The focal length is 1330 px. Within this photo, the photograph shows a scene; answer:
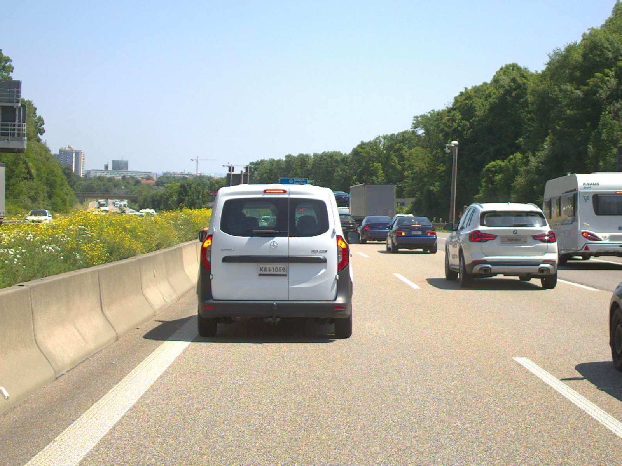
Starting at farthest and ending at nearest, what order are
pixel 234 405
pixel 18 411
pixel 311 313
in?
pixel 311 313
pixel 234 405
pixel 18 411

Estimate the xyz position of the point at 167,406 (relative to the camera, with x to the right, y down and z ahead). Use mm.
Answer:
(-1108, 1329, 10315)

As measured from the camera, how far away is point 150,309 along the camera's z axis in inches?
692

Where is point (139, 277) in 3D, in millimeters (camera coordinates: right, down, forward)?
(-2237, 580, 17437)

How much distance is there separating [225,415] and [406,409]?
141 cm

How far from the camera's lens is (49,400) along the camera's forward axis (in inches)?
409

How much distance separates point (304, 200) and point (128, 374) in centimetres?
332

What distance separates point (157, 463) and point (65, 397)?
274 centimetres

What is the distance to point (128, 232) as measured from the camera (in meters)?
19.0

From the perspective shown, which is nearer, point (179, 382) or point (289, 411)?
point (289, 411)

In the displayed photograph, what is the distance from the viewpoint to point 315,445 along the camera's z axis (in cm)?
861

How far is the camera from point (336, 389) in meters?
11.3

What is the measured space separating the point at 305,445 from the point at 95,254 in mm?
9139

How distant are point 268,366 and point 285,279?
1.79m

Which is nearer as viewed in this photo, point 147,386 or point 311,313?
point 147,386

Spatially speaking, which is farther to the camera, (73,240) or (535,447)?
(73,240)

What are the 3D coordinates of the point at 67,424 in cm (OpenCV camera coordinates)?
(-170, 133, 930)

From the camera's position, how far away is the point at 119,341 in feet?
47.2

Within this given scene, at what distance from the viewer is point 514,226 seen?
2497cm

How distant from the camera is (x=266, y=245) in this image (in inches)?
569

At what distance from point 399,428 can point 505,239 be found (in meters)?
16.1

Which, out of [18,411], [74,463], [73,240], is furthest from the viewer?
[73,240]

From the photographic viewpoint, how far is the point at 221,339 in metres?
15.1
